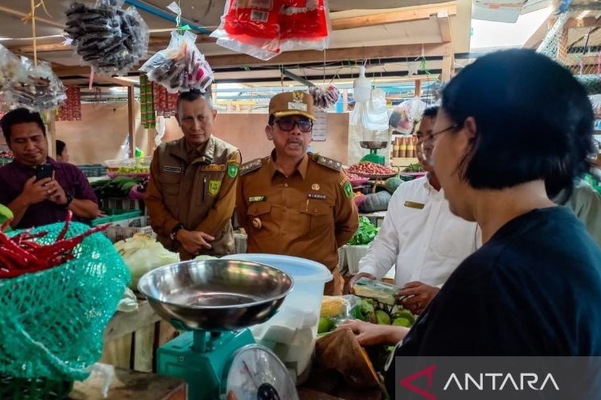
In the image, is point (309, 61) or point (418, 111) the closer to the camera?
point (309, 61)

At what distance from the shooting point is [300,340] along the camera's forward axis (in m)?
1.28

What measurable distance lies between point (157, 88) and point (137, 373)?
5558mm

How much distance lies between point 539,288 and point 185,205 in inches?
97.7

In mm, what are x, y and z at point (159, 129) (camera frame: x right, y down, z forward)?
(-3286, -1638, 9652)

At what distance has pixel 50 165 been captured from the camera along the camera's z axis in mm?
2563

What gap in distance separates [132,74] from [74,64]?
1.55 meters

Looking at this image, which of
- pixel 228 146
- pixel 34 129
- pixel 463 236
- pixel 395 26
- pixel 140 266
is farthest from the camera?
pixel 395 26

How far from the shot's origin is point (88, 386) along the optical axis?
97 cm

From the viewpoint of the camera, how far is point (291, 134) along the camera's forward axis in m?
2.60

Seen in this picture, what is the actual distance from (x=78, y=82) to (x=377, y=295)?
8.98 metres

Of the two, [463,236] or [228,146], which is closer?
[463,236]

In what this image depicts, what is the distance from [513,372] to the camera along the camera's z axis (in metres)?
0.75

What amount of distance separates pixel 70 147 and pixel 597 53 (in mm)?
11362

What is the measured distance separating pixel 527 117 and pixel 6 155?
7.20 meters

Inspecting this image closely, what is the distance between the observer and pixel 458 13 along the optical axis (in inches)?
160

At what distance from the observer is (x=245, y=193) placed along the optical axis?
277 centimetres

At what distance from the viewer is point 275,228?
2.62 m

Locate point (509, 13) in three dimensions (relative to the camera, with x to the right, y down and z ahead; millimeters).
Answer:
(1526, -1362, 3031)

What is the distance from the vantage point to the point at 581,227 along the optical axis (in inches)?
34.4

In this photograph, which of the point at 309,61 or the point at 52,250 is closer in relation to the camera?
the point at 52,250

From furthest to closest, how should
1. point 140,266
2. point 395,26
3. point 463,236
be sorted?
1. point 395,26
2. point 463,236
3. point 140,266

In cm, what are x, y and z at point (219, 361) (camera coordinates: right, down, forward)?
(-20, 39, 101)
